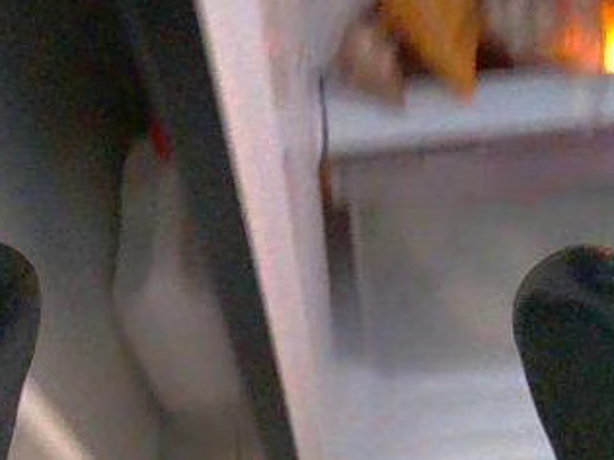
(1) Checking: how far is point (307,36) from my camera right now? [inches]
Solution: 13.3 in
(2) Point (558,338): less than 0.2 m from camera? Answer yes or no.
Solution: yes
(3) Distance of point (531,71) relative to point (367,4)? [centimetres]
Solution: 8.1 cm
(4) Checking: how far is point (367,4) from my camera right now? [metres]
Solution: 0.363 m
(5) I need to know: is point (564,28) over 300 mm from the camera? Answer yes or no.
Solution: yes
